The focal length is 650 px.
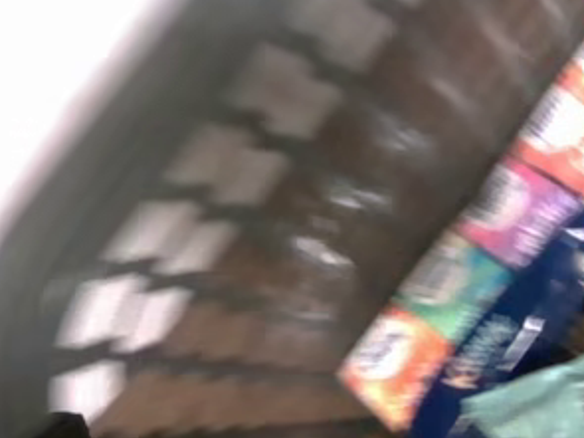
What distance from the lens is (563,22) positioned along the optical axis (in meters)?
0.35

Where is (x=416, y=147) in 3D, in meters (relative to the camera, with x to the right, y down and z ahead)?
(0.070, -0.040, 0.352)

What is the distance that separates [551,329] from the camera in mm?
307

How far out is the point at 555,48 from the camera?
1.167ft

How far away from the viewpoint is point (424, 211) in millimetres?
356

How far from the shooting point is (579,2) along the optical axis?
1.131 ft

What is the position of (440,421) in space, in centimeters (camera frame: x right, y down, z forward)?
(7.7, 10.4, 32.3)

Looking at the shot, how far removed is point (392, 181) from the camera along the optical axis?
35.0cm

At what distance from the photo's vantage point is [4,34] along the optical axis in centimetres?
36.0

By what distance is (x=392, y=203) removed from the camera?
352mm

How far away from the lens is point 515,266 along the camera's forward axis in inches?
12.77

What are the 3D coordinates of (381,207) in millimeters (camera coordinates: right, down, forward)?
(50, -6, 351)
